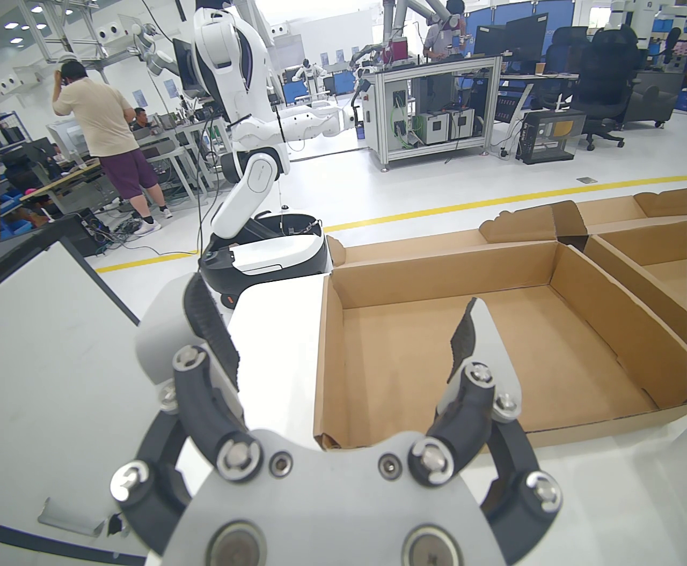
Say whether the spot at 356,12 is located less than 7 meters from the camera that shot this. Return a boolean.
True
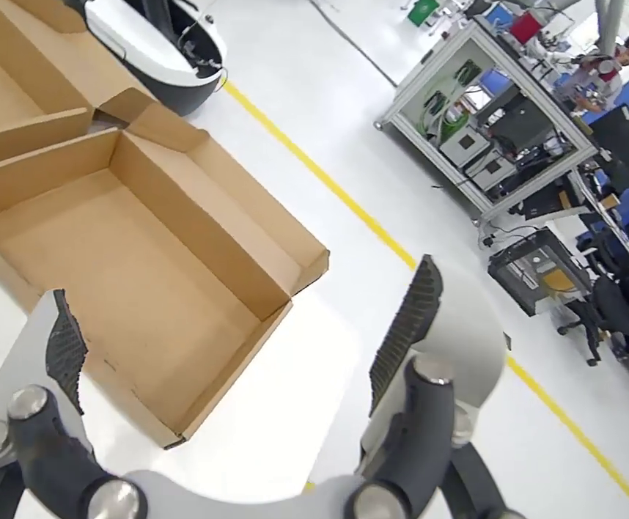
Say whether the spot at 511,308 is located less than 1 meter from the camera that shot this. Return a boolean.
False
